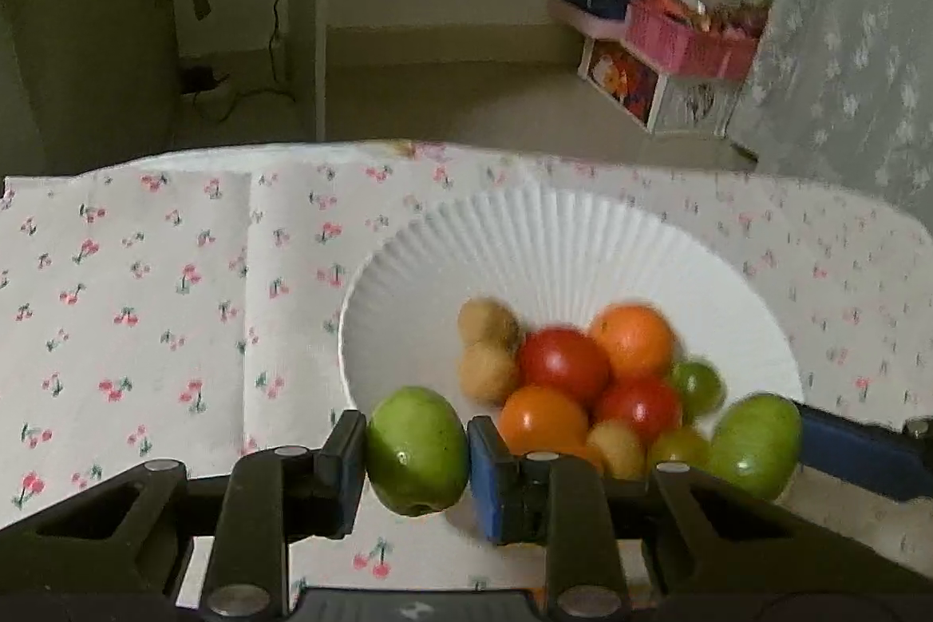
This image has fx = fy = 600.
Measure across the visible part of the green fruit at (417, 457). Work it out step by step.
True span: about 3.2 cm
Edge pixels: (417, 386), (417, 516)
Apparent span = 516 - 386 = 130 px
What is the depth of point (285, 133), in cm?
105.9
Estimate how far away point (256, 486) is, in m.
0.09
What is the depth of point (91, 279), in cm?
30.1
